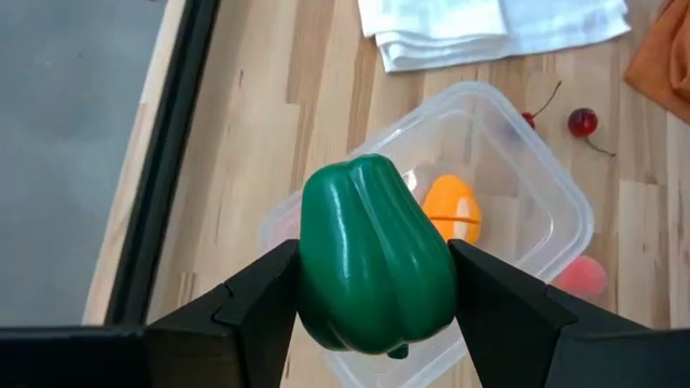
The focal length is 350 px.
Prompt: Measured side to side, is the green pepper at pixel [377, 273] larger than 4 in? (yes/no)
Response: no

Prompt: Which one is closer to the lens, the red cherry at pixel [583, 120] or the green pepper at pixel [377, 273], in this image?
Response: I'd say the green pepper.

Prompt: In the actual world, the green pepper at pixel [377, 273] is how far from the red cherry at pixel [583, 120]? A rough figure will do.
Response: Close to 11 in.

